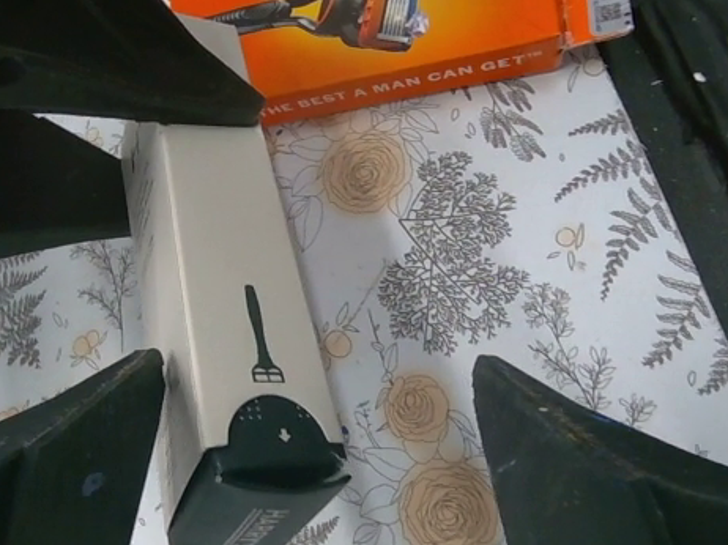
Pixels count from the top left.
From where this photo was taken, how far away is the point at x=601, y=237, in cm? 24.5 cm
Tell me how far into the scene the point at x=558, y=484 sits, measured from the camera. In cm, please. 9.7 cm
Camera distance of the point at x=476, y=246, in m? 0.258 m
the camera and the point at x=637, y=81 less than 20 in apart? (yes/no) yes
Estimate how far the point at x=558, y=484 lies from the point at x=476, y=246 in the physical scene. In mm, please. 167 mm
